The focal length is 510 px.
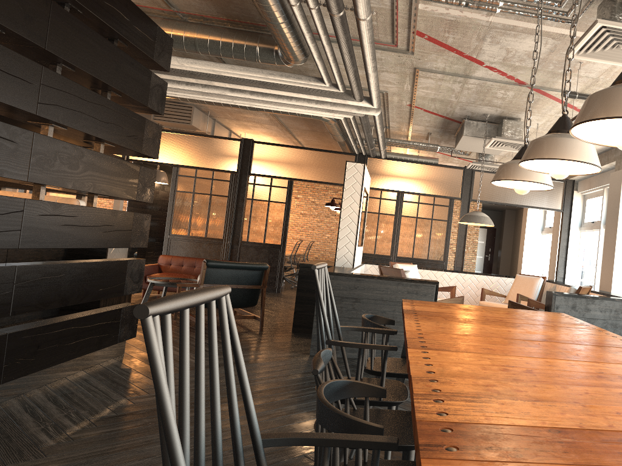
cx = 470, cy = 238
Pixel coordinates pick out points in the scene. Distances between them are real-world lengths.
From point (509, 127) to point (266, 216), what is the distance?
5.47 meters

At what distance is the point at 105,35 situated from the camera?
368 centimetres

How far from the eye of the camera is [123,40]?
3.74m

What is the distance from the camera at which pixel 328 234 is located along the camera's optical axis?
44.8 ft

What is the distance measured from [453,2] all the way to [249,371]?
3.27 metres

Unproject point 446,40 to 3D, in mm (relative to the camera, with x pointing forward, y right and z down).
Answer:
(4708, -234, -1844)

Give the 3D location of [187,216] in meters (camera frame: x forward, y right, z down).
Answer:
(9.67, -5.42, -0.41)

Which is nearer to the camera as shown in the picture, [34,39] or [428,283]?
[34,39]

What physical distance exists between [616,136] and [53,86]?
3337 mm

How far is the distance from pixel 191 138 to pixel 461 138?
4.83 m

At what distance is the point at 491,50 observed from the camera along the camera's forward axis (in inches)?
191

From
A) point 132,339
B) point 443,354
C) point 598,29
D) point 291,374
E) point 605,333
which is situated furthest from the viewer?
point 132,339

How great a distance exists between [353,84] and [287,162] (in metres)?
4.46

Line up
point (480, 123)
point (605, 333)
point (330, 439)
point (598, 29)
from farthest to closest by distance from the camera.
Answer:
1. point (480, 123)
2. point (598, 29)
3. point (605, 333)
4. point (330, 439)

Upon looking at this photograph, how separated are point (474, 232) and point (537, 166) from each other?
468 inches

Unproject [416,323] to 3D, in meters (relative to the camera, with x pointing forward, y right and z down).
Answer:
(2.38, -0.25, 0.40)

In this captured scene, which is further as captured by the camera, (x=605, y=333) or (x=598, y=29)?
(x=598, y=29)

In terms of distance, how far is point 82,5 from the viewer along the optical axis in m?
3.19

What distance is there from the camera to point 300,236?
13548 millimetres

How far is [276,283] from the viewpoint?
988 cm

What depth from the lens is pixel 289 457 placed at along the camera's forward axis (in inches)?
103

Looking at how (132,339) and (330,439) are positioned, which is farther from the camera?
(132,339)

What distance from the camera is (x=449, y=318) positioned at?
2678 millimetres
